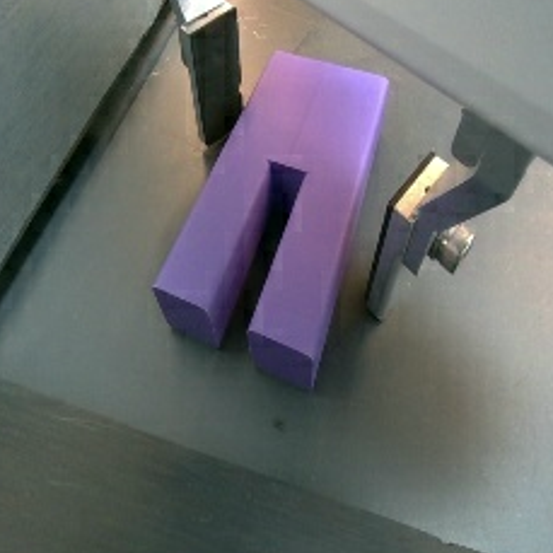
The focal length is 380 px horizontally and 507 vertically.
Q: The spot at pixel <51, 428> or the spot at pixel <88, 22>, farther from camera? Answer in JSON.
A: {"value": "spot at pixel <88, 22>"}
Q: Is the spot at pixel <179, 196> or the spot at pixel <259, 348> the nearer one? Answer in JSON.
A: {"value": "spot at pixel <259, 348>"}
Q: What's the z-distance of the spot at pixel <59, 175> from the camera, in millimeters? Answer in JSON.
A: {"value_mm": 166}
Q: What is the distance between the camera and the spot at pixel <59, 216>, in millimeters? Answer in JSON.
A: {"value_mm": 156}
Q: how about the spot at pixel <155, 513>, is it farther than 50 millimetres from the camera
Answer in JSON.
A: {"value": true}
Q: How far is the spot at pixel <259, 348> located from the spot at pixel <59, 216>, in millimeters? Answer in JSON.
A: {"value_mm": 103}
